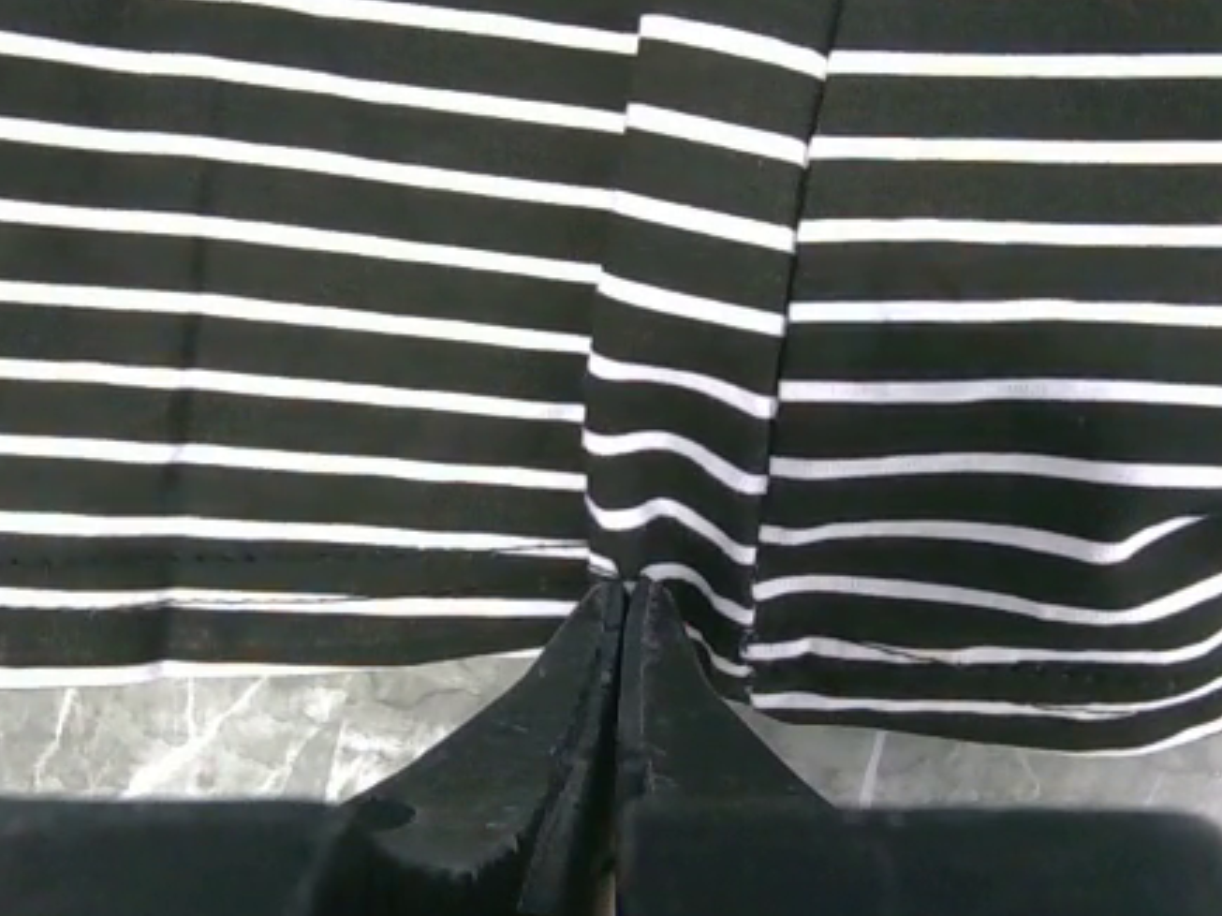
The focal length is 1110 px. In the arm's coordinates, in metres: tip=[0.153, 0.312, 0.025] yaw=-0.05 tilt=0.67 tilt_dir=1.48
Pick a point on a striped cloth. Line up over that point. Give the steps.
Striped cloth: at (369, 231)
Spot straight below the gripper: (630, 594)
Gap right in the picture ≈ -0.035 m
Gap up in the picture ≈ 0.050 m
Picture right, in the arm's axes = (cos(yaw), sin(yaw)) = (cos(-0.05), sin(-0.05)) = (0.999, -0.050)
Picture up, in the arm's axes = (-sin(yaw), cos(yaw)) = (0.050, 0.999)
Move = gap right * picture right + gap up * picture up = -0.035 * (0.999, -0.050) + 0.050 * (0.050, 0.999) = (-0.032, 0.052) m
Goal = tip + move = (0.153, 0.312) + (-0.032, 0.052) = (0.121, 0.364) m
Length of the move = sqrt((-0.032)^2 + 0.052^2) = 0.061 m
Lined up already (within 0.02 m)? 0.061 >= 0.02, so no
